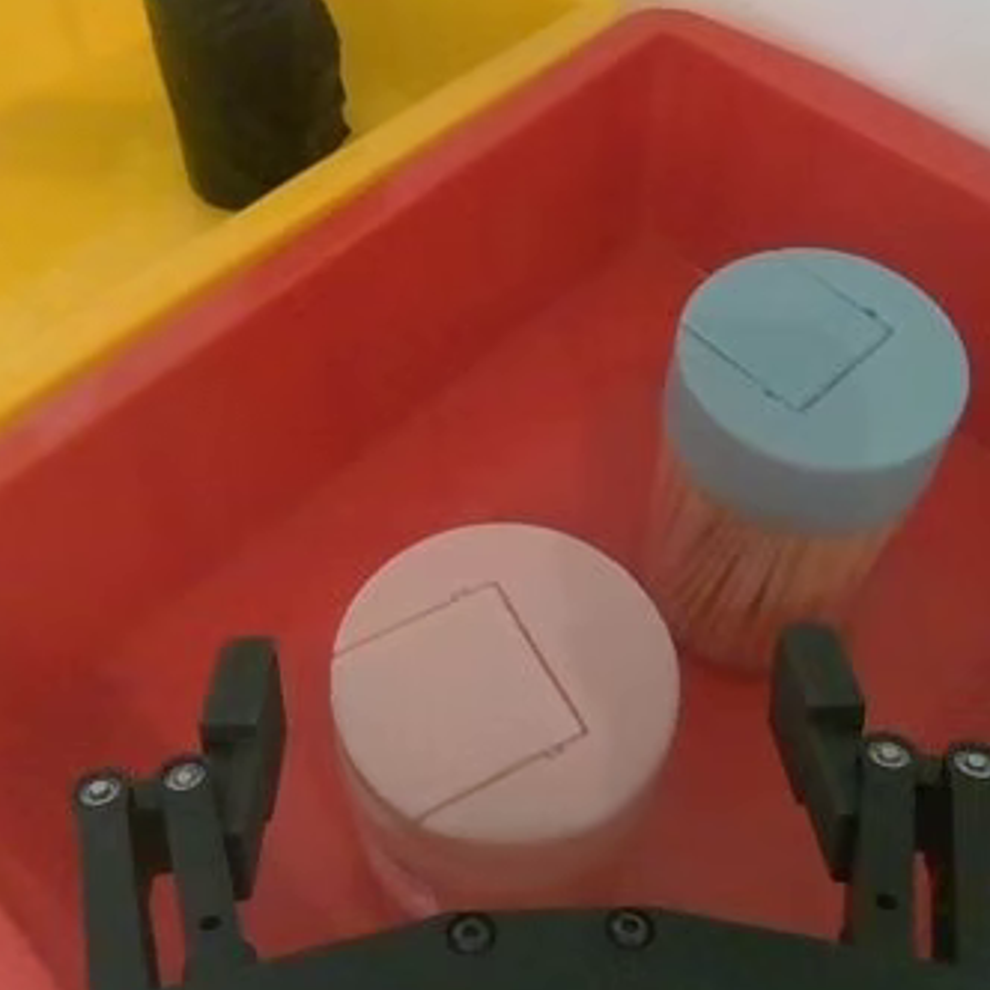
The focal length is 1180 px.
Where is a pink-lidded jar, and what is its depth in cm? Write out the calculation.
Pixel: (502, 693)
Edge pixels: (337, 728), (679, 703)
Apparent size = √((679 − 337)² + (728 − 703)²) = 343 px
True size ≈ 4.7 cm
Distance from the camera = focal length × true size / apparent size = 1180 × 4.7 / 343 = 16.2 cm
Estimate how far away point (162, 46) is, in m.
0.302
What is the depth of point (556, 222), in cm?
29.1
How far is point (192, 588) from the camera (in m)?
0.263
